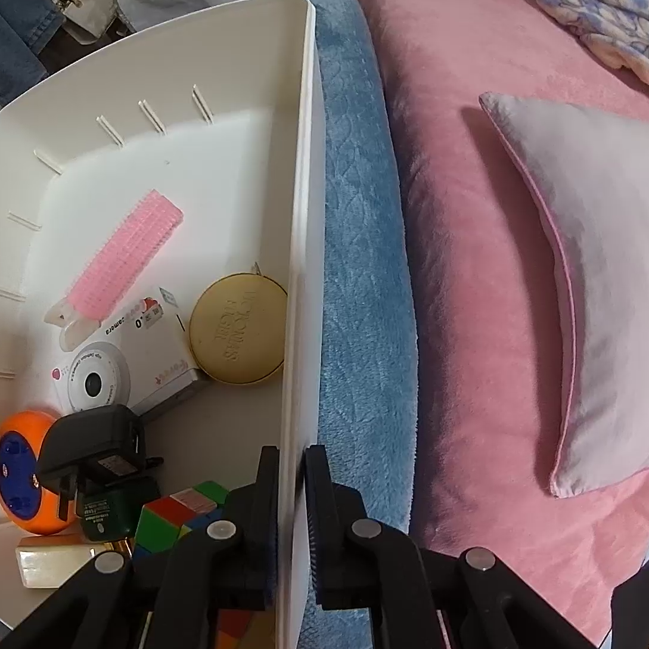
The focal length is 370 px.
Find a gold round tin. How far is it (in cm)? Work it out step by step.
Pixel: (238, 329)
Opposite edges: (233, 384), (239, 274)
Size in the image = sqrt((239 - 233)**2 + (384 - 274)**2) = 110 px
Physical size ~ 5.2 cm
Depth = focal length * physical size / size in the image = 370 * 5.2 / 110 = 17.5 cm
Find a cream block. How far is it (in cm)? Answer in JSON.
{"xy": [53, 564], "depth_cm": 14.2}
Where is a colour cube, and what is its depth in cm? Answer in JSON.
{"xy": [181, 508], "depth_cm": 13.3}
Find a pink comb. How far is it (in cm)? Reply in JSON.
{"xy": [127, 251], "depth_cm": 18.4}
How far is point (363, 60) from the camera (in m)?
0.193
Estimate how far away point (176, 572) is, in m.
0.064
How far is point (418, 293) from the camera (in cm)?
32.7
